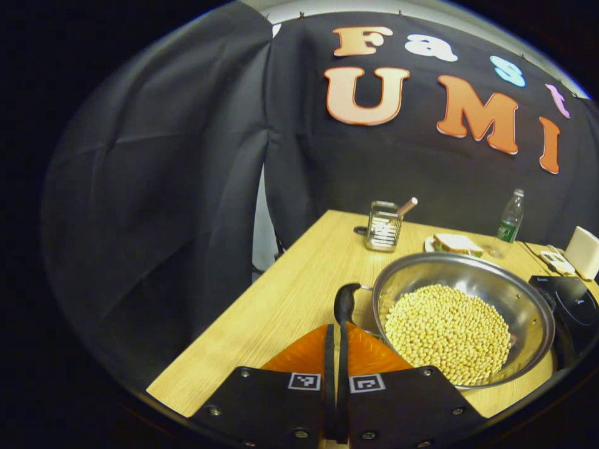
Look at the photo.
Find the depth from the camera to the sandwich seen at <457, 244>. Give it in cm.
35.2 cm

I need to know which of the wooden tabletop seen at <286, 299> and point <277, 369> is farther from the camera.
the wooden tabletop seen at <286, 299>

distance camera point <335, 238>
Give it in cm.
48.3 cm

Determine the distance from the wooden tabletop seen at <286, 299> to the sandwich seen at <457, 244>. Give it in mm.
405 mm

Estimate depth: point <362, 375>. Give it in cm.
6.8 cm

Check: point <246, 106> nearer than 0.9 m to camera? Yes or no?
yes

